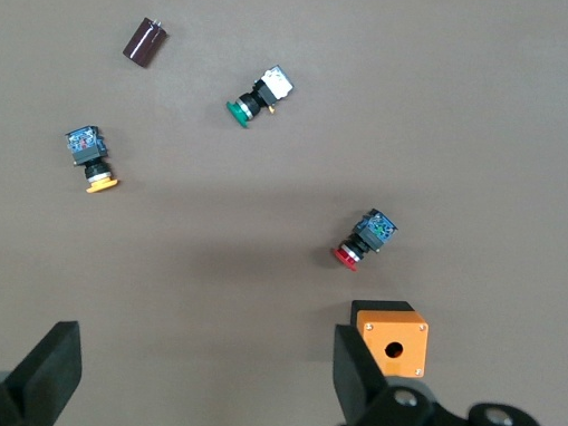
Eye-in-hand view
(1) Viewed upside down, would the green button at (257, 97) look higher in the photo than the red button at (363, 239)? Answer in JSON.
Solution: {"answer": "no"}
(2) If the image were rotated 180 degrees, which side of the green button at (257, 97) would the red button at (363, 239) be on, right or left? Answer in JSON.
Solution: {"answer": "left"}
